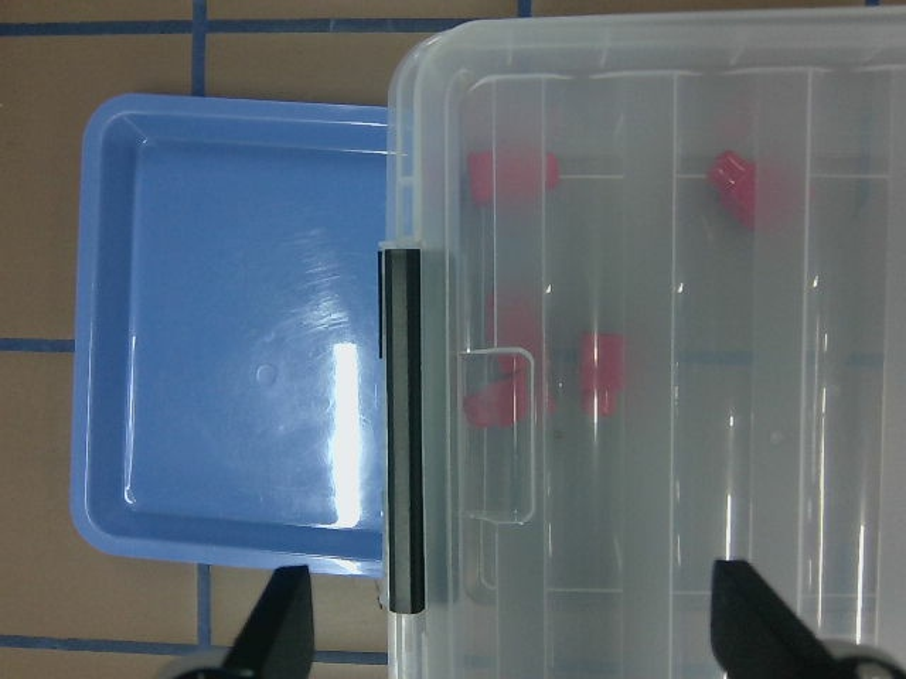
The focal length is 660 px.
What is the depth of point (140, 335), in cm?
49.4
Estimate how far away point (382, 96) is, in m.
0.477
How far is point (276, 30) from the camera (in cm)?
47.9
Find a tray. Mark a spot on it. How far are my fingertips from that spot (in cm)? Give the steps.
Where the fingertips would meet: at (507, 577), depth ≈ 16.0 cm
Tray: at (241, 324), depth ≈ 49.0 cm
Ahead = object depth - fingertip depth = 49.0 - 16.0 = 33.0 cm
Right of the fingertips ≈ -17.3 cm
Down from the fingertips ≈ -7.1 cm
Straight-line distance = √(ahead² + right² + down²) = √(33.0² + (-17.3)² + (-7.1)²) = 37.9 cm
